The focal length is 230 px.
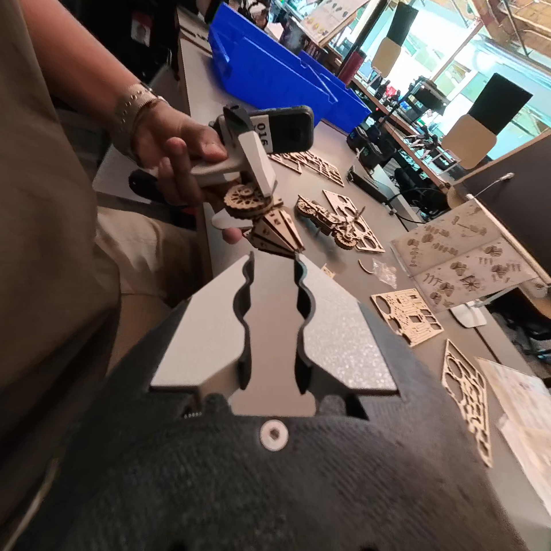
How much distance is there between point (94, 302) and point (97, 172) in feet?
2.616

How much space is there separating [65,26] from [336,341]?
359 millimetres

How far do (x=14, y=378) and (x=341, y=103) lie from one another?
107.4 centimetres

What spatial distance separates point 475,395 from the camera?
0.365 m

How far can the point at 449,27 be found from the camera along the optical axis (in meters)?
4.607

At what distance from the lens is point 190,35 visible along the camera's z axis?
0.610m

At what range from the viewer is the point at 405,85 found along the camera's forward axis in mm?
4763

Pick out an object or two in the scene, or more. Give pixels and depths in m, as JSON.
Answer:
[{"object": "grey table", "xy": [350, 280], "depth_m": 0.366}]

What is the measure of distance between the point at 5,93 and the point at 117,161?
0.709 metres

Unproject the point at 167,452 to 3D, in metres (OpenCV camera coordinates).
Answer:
(-0.022, 0.036, 0.047)

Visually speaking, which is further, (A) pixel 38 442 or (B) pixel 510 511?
(B) pixel 510 511

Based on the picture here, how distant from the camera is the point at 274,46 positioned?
25.00 inches

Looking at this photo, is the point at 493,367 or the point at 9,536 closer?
the point at 9,536

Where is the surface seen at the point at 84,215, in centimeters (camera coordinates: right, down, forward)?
(-14.8, -4.7, 17.9)

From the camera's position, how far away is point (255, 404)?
191mm

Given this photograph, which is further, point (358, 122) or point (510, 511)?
point (358, 122)

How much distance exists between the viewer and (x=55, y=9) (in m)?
0.213

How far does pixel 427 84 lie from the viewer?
183.1 cm
